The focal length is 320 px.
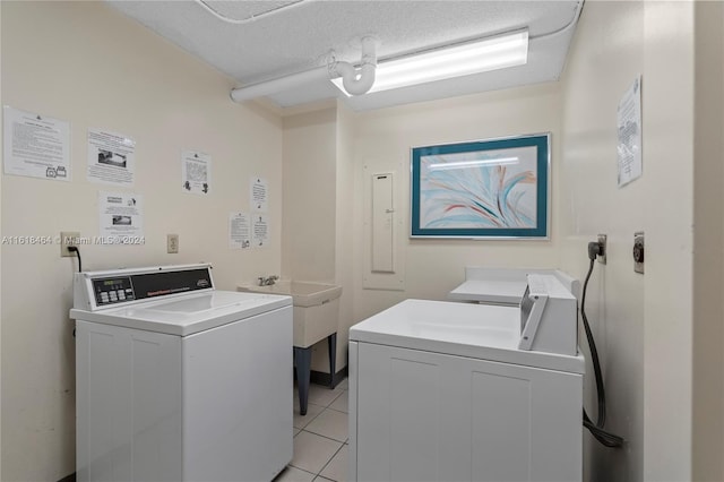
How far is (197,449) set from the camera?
128cm

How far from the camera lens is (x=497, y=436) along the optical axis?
883 millimetres

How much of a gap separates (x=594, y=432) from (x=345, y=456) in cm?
139

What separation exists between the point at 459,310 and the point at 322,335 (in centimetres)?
146

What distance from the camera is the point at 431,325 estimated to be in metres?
1.13

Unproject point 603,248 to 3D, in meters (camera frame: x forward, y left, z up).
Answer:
(1.25, -0.95, -0.03)

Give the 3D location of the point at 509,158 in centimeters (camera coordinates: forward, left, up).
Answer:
(256, -118, 66)

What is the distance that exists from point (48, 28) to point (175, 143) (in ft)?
2.37

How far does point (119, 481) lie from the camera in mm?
1373

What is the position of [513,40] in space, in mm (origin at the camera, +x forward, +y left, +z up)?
(1868, -883, 1174)

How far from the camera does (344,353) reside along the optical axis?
9.57 feet

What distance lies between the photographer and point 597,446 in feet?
4.23

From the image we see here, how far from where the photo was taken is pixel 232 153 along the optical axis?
2494 millimetres

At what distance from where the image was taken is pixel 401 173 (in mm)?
2924

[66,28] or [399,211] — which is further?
[399,211]

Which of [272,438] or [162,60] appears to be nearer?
[272,438]

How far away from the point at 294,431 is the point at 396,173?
220 cm

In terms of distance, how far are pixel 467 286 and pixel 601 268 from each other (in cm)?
105

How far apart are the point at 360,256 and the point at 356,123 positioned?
1286 millimetres

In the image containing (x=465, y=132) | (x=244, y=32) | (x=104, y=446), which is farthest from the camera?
(x=465, y=132)

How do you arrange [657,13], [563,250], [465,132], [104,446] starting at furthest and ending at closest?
[465,132], [563,250], [104,446], [657,13]

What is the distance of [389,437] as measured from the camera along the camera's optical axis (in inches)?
39.6

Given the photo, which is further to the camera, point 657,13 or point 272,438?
point 272,438
